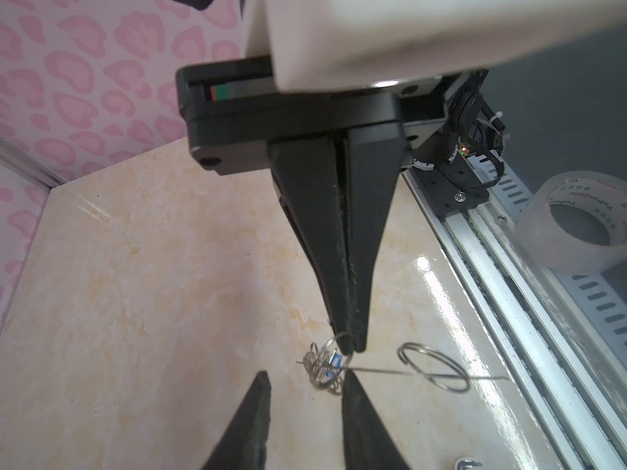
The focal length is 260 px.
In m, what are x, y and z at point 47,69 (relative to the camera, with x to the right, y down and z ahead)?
(-0.484, -0.282, 0.457)

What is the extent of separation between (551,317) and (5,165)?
0.957 m

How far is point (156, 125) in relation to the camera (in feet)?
1.952

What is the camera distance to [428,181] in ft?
1.261

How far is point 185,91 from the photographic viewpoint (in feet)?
0.278

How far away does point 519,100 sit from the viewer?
1.407 feet

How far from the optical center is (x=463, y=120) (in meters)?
0.299

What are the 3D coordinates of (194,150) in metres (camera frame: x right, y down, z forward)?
(-0.039, -0.026, 0.084)

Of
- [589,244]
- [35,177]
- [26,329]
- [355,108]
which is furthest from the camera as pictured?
[35,177]

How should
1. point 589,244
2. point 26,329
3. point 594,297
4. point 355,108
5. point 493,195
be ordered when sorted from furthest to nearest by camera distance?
1. point 26,329
2. point 493,195
3. point 594,297
4. point 589,244
5. point 355,108

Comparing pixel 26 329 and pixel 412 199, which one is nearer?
pixel 412 199

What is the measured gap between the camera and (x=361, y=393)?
80 millimetres

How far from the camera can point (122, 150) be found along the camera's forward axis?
61.4 cm

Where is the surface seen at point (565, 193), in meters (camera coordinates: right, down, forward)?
(0.296, -0.046, 0.323)

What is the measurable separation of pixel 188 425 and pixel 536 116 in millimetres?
622

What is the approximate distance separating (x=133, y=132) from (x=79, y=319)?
0.395m

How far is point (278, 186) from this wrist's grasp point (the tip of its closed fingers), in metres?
0.068

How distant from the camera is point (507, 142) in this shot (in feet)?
1.310

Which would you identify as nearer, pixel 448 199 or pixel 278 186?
pixel 278 186

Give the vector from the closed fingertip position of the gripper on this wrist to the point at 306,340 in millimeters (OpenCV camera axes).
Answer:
(-5, 71, 232)

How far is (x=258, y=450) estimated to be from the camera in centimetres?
7.2

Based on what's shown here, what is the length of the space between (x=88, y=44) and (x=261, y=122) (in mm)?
600

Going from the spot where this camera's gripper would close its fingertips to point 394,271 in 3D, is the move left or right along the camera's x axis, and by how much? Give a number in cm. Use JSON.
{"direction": "right", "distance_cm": 10.8}

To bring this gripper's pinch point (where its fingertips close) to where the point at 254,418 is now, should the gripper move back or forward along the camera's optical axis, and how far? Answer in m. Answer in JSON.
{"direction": "back", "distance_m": 0.024}

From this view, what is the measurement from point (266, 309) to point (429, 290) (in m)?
0.209

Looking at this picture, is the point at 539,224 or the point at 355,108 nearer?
the point at 355,108

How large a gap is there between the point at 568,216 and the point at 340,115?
388 mm
